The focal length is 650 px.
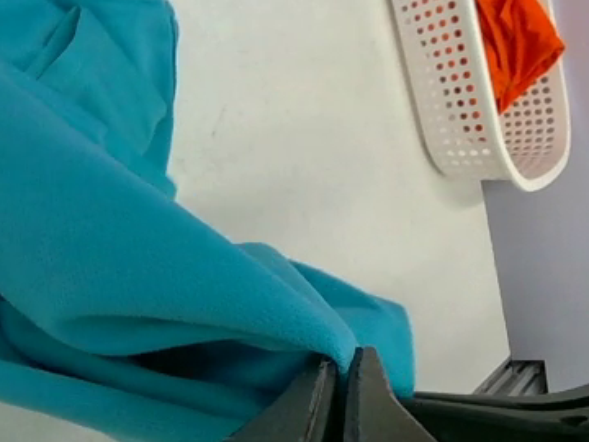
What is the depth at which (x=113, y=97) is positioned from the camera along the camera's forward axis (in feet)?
1.115

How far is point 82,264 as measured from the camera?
0.178m

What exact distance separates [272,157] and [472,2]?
223 mm

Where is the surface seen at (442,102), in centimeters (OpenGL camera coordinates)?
(13.4, 10.6, -57.9)

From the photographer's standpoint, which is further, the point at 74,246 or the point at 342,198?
the point at 342,198

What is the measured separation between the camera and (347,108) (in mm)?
526

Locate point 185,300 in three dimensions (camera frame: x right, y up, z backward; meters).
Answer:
(-0.025, -0.019, -0.152)

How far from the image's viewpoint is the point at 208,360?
0.162m

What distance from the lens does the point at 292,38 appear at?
1.585ft

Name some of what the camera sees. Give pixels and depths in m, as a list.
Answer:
- deep teal soft cloth t-shirt (17, 210): 0.206 m

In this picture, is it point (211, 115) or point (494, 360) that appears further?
point (494, 360)

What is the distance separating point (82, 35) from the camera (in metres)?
0.327

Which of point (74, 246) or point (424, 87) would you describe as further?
point (424, 87)

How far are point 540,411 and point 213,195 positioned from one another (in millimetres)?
241

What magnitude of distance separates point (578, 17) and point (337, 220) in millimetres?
410

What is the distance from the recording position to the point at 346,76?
1.738 ft

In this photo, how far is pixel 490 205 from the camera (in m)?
0.741

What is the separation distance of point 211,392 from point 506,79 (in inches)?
24.57
